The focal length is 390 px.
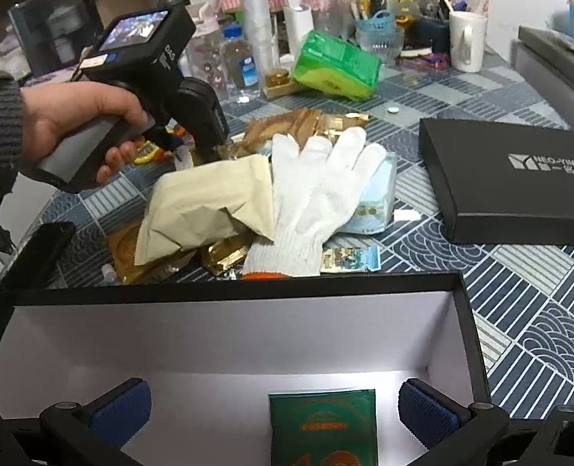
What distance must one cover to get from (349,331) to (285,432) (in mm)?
83

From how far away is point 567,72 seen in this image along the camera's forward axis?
0.643 meters

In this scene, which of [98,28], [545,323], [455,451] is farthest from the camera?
[98,28]

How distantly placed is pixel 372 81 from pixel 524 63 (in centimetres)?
62.4

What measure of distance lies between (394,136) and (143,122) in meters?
0.357

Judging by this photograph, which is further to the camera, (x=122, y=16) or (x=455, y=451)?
(x=122, y=16)

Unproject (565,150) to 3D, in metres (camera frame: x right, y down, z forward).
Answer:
(0.360, -0.122, 0.404)

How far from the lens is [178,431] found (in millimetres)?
254

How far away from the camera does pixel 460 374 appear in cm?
18.2

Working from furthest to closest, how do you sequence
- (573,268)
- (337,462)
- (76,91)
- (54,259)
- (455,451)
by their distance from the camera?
1. (54,259)
2. (573,268)
3. (76,91)
4. (337,462)
5. (455,451)

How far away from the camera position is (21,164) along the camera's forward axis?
0.225m

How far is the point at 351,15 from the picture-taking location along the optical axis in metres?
0.789

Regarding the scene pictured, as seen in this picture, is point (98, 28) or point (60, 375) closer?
point (60, 375)

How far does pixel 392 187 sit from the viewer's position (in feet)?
1.217

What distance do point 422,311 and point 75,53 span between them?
0.996m

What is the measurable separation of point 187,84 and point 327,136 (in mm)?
210

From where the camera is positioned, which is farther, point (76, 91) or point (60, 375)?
point (60, 375)

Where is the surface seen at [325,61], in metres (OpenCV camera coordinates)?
(0.061, -0.275, 0.576)

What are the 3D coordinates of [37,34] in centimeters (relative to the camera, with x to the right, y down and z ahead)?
(-63.3, -55.0, 76.2)

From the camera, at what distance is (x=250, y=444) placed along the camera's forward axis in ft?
0.792

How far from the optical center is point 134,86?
11.39 inches

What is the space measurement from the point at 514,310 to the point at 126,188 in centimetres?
50.5

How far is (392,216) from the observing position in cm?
40.4
